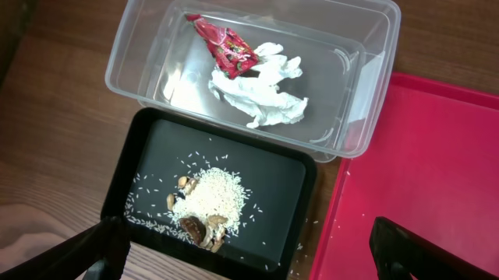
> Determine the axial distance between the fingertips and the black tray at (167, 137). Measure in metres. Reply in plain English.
The black tray at (167, 137) is 0.284 m ahead.
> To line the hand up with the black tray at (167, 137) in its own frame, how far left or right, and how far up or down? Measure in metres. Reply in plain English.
The sideways and vertical offset from the gripper's axis to the black tray at (167, 137) is 0.128 m to the left and 0.096 m down.
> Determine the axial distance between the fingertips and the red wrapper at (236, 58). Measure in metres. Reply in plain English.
The red wrapper at (236, 58) is 0.308 m ahead.
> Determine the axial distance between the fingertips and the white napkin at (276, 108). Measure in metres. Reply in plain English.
The white napkin at (276, 108) is 0.265 m ahead.
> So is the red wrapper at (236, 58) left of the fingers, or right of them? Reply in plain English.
left
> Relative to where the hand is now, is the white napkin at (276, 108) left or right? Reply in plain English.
Right, judging by the image.
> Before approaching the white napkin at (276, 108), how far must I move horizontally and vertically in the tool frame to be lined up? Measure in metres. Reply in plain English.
It's 0.037 m to the right and 0.042 m down in the gripper's frame.
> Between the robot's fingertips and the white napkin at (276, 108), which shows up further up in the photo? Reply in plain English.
In the photo, the white napkin at (276, 108) appears further up.
